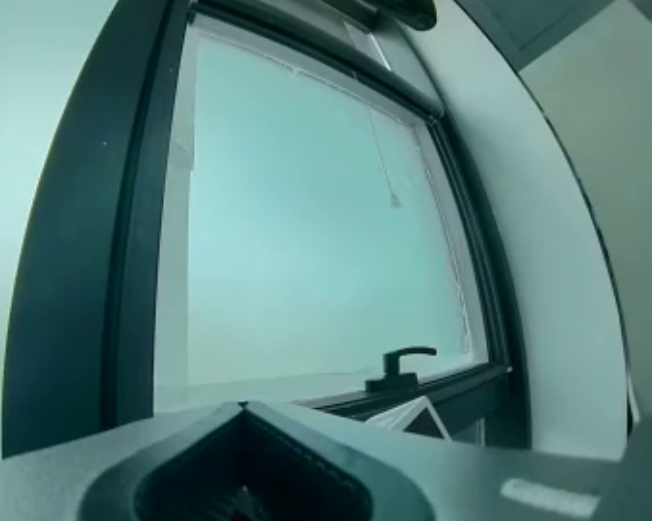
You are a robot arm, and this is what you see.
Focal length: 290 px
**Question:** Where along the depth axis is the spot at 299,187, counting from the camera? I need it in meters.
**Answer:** Around 0.523 meters

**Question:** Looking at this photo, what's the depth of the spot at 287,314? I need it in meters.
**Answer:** Around 0.424 meters

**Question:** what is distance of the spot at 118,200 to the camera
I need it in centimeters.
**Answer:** Around 21.1 centimeters

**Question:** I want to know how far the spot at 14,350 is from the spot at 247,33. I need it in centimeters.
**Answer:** Around 70.3 centimeters

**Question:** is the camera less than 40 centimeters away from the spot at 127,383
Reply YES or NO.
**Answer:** YES

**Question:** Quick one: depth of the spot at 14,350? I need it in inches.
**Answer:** Around 4.9 inches

